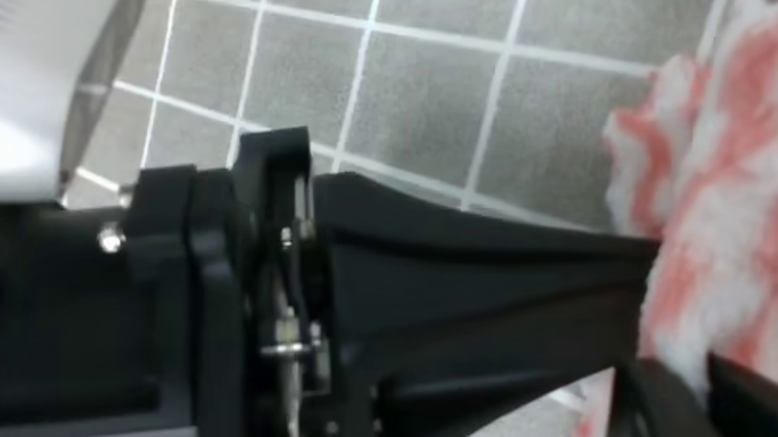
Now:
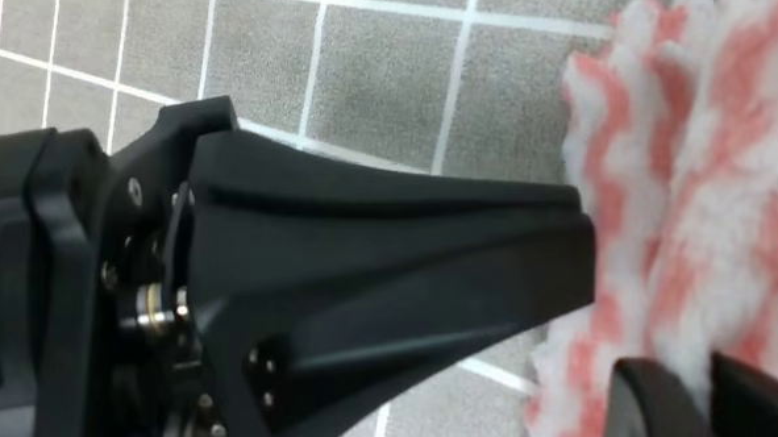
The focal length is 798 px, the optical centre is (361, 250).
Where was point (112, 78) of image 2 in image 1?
[152, 88]
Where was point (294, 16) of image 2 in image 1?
[338, 39]
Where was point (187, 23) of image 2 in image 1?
[231, 40]
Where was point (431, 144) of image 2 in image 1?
[466, 162]
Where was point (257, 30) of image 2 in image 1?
[301, 51]
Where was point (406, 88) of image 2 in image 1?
[444, 111]
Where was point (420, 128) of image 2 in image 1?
[456, 148]
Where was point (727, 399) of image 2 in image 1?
on the gripper
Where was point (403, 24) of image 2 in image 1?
[444, 52]
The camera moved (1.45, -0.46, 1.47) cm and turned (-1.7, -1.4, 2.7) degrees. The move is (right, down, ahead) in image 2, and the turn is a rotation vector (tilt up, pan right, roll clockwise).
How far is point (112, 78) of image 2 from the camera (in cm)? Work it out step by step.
In image 1: (152, 88)
Lens distortion: small
Without the rotation = (152, 88) rotated by (1.7, 1.4, -2.7) degrees = (164, 74)
Shift in x = 164 - 112 = 52 px
Pixels from centre = 164 - 361 = -197 px
Depth = (focal length × move right - pixels from centre × move ahead) / shift = (798 × 1.45 - (-197) × 1.47) / 52 = (1157.1 - (-289.59)) / 52 = 1446.69 / 52 = 27.8 cm
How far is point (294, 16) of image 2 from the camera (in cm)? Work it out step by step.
In image 1: (338, 39)
Lens distortion: small
Without the rotation = (338, 39) rotated by (1.7, 1.4, -2.7) degrees = (347, 14)
Shift in x = 347 - 294 = 53 px
Pixels from centre = 347 - 361 = -14 px
Depth = (focal length × move right - pixels from centre × move ahead) / shift = (798 × 1.45 - (-14) × 1.47) / 53 = (1157.1 - (-20.58)) / 53 = 1177.68 / 53 = 22.2 cm
